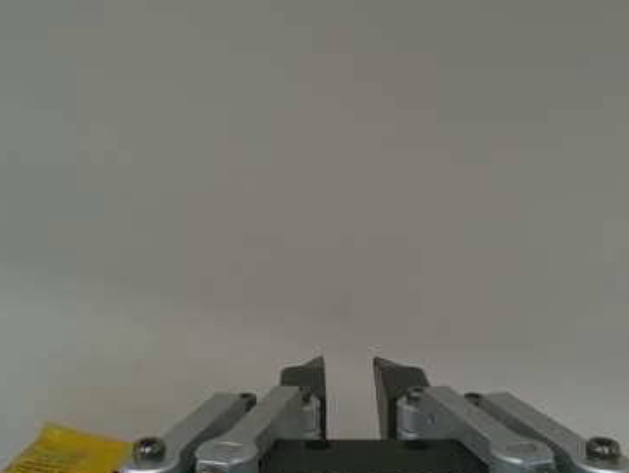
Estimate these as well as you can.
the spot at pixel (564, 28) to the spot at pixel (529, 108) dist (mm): 42
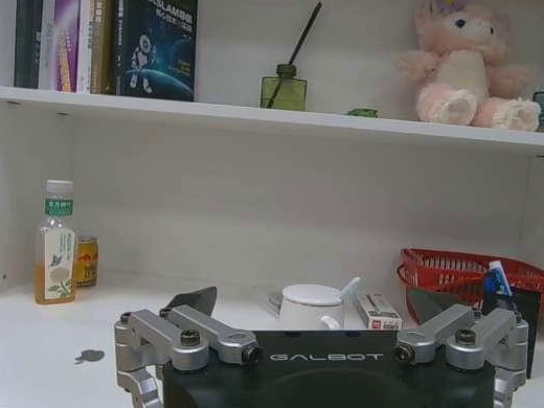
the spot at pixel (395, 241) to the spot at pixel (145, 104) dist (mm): 544
